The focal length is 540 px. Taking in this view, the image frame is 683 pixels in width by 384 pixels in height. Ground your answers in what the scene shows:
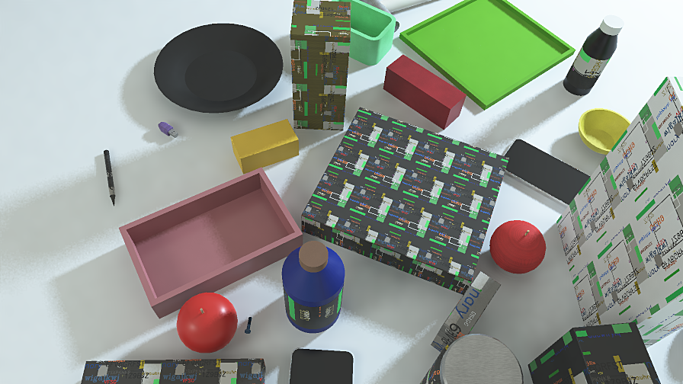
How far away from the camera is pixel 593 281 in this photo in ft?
2.129

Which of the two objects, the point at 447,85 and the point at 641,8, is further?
the point at 641,8

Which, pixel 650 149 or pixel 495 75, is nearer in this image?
pixel 650 149

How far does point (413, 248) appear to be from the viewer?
26.41 inches

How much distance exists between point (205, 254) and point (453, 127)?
0.423m

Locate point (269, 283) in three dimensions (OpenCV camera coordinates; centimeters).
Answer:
(-9.2, 11.7, 68.2)

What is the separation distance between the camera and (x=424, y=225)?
69.0 centimetres

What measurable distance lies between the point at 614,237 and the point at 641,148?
0.356ft

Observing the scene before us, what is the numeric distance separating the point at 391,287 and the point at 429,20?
521 mm

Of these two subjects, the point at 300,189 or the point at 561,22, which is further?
the point at 561,22

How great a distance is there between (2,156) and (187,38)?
332mm

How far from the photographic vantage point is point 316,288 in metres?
0.560

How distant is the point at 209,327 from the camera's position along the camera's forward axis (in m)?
0.587

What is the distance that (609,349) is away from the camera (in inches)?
20.39

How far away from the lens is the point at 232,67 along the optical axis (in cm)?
88.5

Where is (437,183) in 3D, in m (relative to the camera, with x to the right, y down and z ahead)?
(0.131, -0.012, 0.727)

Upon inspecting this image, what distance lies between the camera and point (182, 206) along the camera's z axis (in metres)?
0.695
